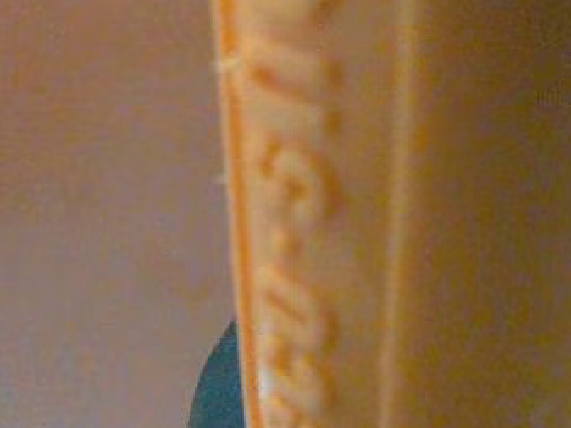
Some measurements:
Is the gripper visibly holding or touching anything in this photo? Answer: It cannot be determined, as no gripper can be clearly identified in the view.
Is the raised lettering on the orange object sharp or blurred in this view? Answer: The raised lettering appears blurred.
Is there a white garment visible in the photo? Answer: No, there is not.
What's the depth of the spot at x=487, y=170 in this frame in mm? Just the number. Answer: 48
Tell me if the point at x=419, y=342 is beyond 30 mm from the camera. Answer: Yes.
